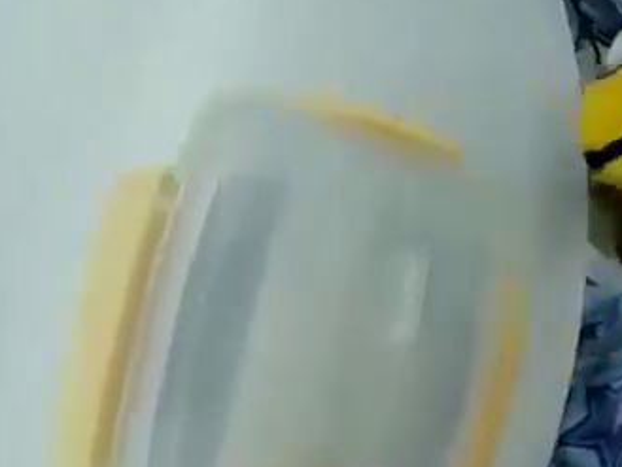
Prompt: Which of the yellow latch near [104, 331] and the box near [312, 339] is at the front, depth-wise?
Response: yellow latch

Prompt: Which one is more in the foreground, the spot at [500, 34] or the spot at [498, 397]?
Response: spot at [498, 397]

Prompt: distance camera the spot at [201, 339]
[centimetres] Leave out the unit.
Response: 18.7

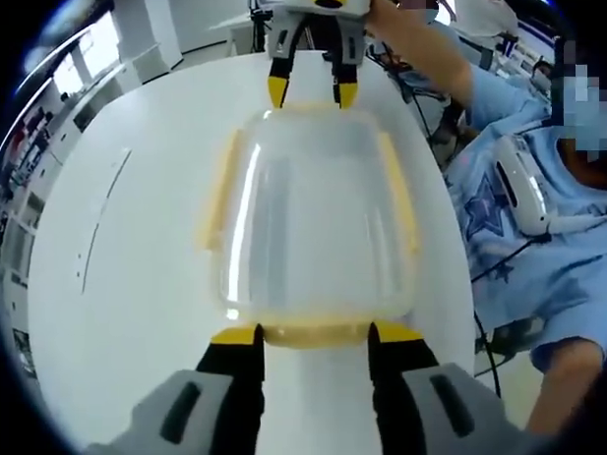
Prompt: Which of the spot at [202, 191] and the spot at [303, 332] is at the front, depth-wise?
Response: spot at [303, 332]

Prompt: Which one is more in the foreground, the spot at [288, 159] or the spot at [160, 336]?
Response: spot at [160, 336]

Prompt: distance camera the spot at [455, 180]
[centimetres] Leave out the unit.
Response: 30.7

